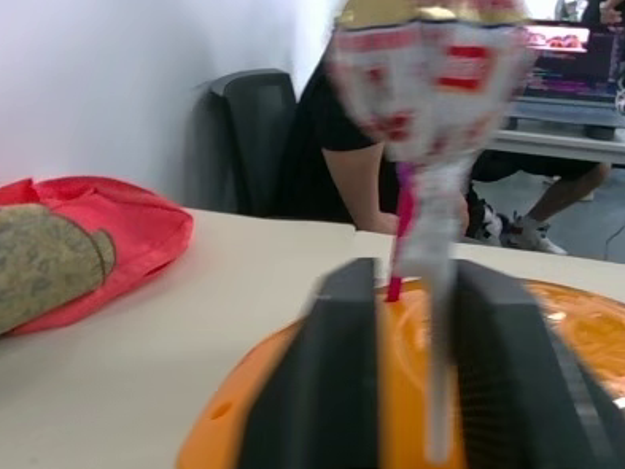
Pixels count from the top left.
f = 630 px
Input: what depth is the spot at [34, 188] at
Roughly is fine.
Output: I'd estimate 28 in.
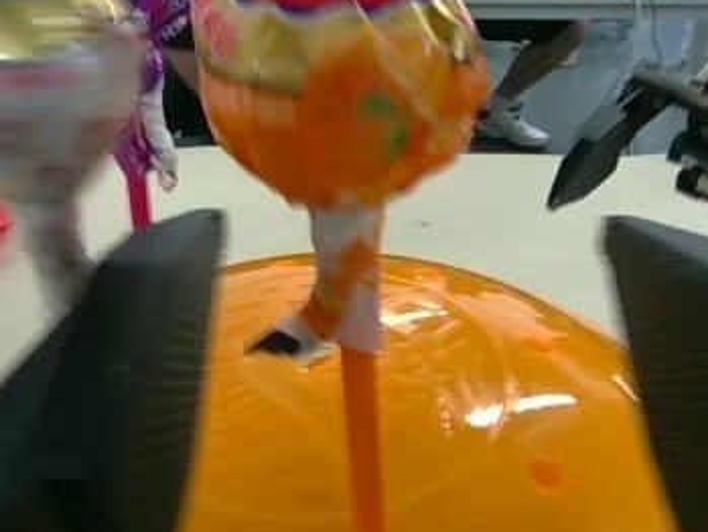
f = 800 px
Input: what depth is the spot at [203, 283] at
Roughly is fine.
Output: I'd estimate 4 in.
